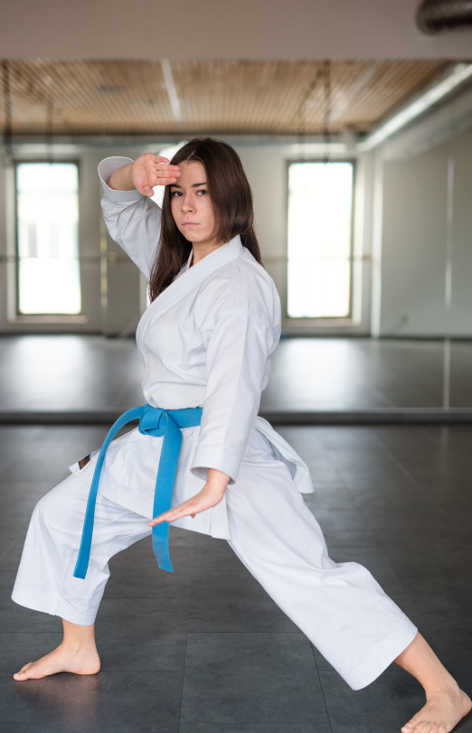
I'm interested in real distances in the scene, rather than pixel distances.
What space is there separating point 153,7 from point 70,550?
4.23 metres

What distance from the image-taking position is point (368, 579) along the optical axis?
168cm

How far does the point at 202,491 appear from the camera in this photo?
1.45m

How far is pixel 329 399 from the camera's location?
5.80 metres

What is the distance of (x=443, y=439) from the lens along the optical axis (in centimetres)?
498

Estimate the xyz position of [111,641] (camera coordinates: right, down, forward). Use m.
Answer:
(-0.34, 0.75, 2.16)

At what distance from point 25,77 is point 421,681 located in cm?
478

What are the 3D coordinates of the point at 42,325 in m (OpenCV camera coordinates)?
(-1.28, -0.27, 5.26)

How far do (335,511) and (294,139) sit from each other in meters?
3.09

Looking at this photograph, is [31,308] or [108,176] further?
[31,308]

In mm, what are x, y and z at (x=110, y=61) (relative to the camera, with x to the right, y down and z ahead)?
(-812, -1976, 5180)

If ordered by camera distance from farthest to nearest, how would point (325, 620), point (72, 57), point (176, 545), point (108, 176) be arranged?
1. point (72, 57)
2. point (176, 545)
3. point (108, 176)
4. point (325, 620)

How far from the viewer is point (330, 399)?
19.0ft

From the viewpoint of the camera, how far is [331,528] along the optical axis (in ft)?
10.4

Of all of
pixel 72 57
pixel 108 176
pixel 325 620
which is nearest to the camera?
pixel 325 620

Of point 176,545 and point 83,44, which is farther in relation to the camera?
point 83,44

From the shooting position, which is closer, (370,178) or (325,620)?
(325,620)

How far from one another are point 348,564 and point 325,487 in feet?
6.85

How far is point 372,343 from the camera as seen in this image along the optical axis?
5.69 meters

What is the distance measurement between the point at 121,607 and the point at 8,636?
0.36 meters

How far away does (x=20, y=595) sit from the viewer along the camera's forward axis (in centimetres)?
183

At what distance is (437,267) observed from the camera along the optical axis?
5.74 metres

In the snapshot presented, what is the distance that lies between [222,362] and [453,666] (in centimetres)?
109
